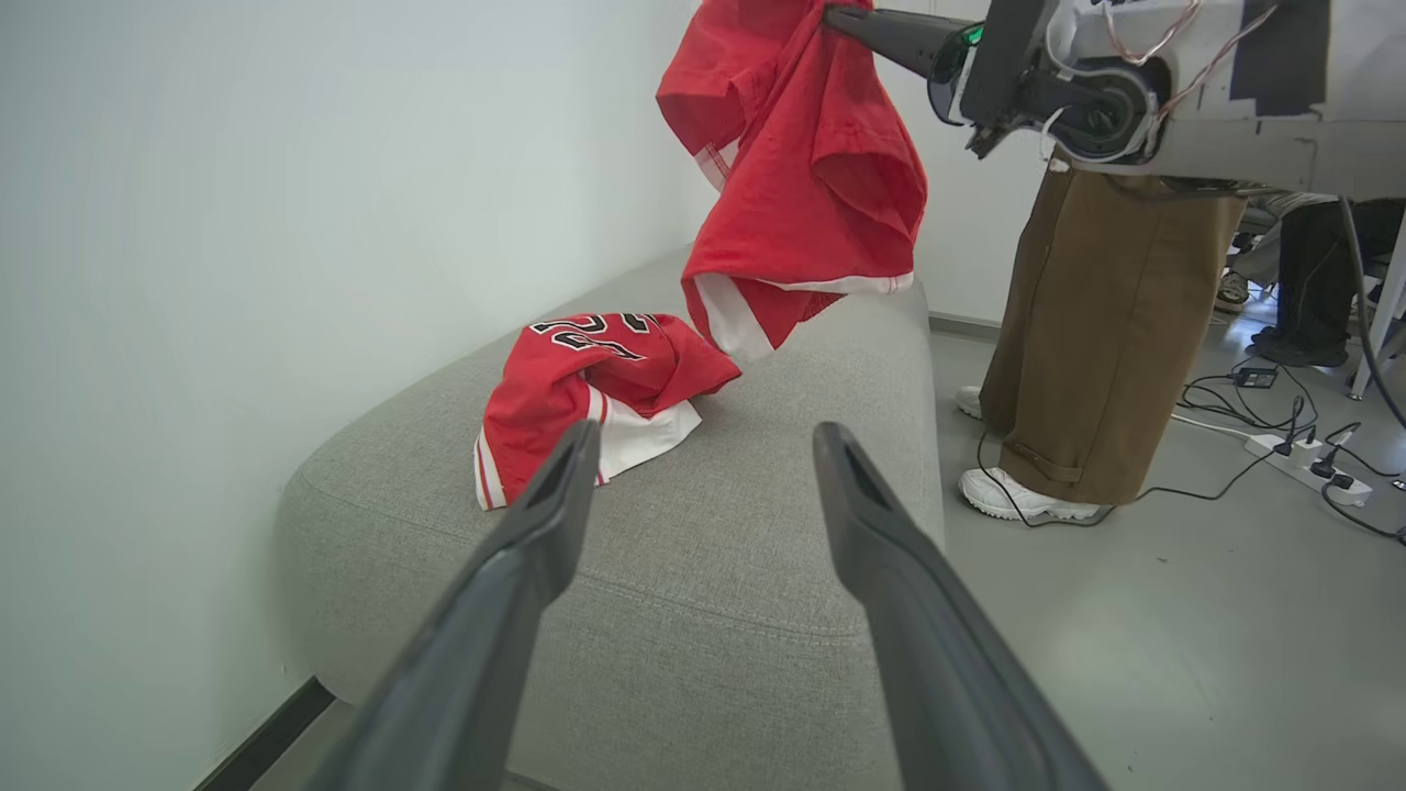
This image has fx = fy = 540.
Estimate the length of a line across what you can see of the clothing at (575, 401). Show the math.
Actual span ≈ 20.7 cm
Opposite edges: (484, 422), (735, 366)
Span in pixels = √((735 - 484)² + (422 - 366)²) = 257 px
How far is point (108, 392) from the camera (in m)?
0.342
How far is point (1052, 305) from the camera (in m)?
0.801
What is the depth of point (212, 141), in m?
0.370
